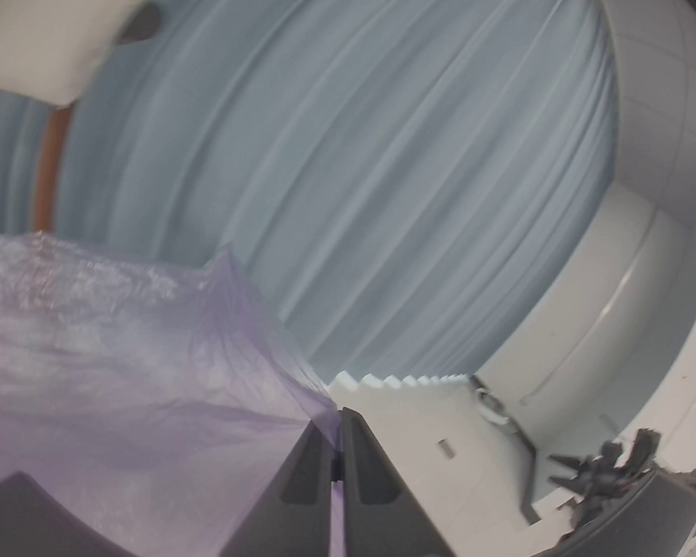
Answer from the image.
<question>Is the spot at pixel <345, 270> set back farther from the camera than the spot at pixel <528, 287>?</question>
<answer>no</answer>
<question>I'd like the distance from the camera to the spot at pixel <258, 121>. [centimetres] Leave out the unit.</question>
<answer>32.9</answer>
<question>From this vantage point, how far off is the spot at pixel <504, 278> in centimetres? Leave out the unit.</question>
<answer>110.7</answer>
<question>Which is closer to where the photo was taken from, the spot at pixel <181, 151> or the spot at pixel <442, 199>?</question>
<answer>spot at pixel <181, 151></answer>
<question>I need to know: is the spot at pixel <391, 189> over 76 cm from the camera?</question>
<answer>no</answer>
